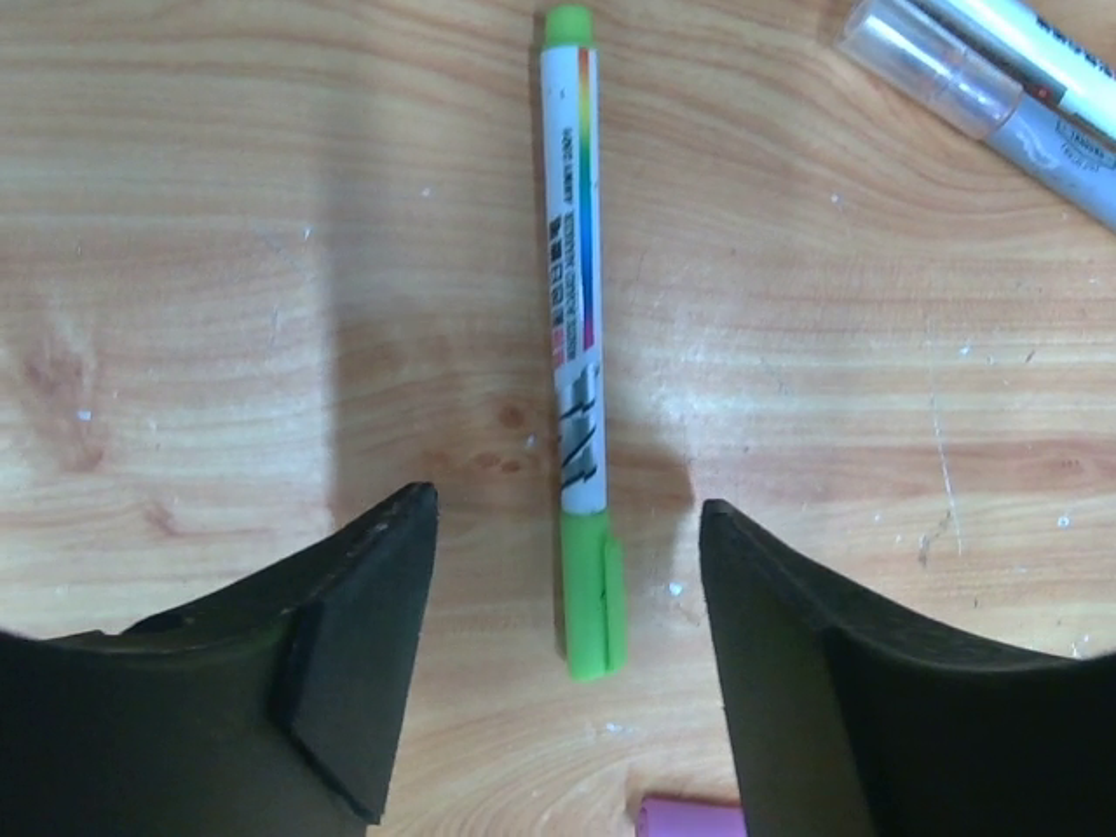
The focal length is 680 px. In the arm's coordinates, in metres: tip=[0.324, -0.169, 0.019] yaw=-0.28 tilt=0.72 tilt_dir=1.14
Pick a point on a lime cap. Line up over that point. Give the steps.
Lime cap: at (593, 602)
Spot straight below the gripper: (565, 509)
Gap right in the image ≈ 0.007 m
Gap up in the image ≈ -0.022 m
Image right, in the arm's axes = (cos(yaw), sin(yaw)) = (cos(-0.28), sin(-0.28)) = (0.961, -0.276)
Image up, in the arm's axes = (-sin(yaw), cos(yaw)) = (0.276, 0.961)
Move = gap right × image right + gap up × image up = 0.007 × (0.961, -0.276) + (-0.022) × (0.276, 0.961) = (0.001, -0.023) m
Target = tip + move = (0.324, -0.169) + (0.001, -0.023) = (0.325, -0.192) m
Distance to move = √(0.001² + (-0.023)²) = 0.023 m
Lined up to begin with (within 0.02 m)? 0.023 ≥ 0.02, so no
